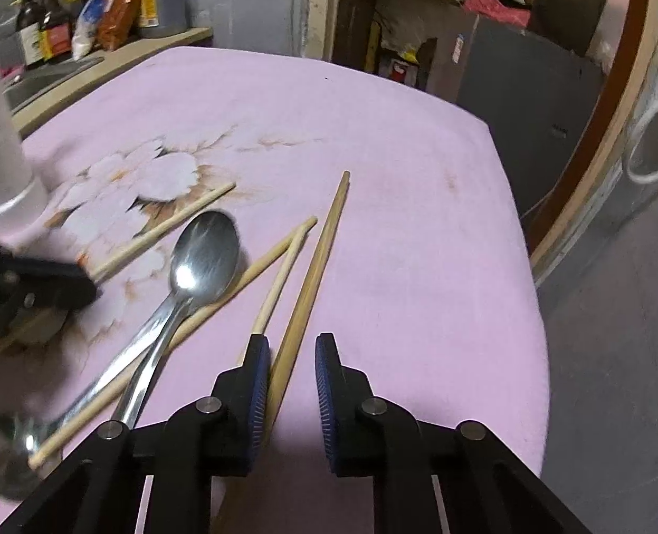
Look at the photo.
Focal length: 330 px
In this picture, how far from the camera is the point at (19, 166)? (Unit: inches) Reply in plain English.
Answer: From the viewpoint of this photo, the point at (19, 166) is 5.3 in away.
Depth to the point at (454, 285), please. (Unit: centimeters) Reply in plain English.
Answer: Seen from the camera, the point at (454, 285) lies at a depth of 16.4 cm.
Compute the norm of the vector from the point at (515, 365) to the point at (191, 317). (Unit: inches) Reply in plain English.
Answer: The segment joining the point at (515, 365) and the point at (191, 317) has a length of 6.1 in.
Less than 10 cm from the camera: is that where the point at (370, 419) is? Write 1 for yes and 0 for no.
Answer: 1
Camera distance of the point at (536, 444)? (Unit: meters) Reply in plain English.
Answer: The point at (536, 444) sits 0.112 m from the camera.
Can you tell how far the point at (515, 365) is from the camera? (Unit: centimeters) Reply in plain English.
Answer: From the viewpoint of this photo, the point at (515, 365) is 13.7 cm away.
